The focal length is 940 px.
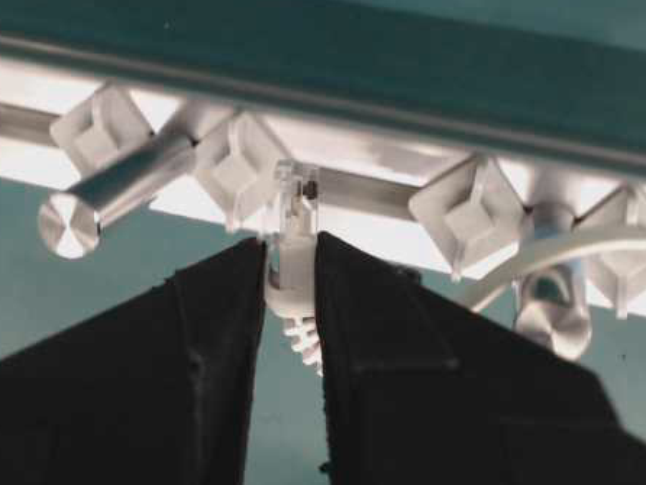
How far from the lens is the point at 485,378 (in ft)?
0.294

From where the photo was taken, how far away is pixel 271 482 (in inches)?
10.58

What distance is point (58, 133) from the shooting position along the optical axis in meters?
0.212

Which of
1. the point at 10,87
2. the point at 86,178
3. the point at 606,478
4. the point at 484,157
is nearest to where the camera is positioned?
the point at 606,478

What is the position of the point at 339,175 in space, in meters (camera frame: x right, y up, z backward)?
(0.004, 0.015, -0.206)

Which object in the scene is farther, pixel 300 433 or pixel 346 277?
pixel 300 433

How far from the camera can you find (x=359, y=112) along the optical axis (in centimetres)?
21.1

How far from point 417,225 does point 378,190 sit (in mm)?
12

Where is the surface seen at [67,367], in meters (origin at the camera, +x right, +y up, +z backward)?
(-0.024, -0.012, -0.089)

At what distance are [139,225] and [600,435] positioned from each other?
19.0 cm

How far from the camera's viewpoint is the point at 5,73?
0.704 ft

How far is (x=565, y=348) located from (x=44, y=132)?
0.440 feet

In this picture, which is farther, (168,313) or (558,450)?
(168,313)

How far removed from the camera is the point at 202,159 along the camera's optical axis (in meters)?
0.207

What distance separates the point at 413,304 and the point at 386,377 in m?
0.022

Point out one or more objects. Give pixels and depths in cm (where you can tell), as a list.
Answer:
- white cable (591, 249)
- small pale plug (291, 243): 15.7 cm

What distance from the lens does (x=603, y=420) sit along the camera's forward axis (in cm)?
8.2

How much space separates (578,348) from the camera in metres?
0.149
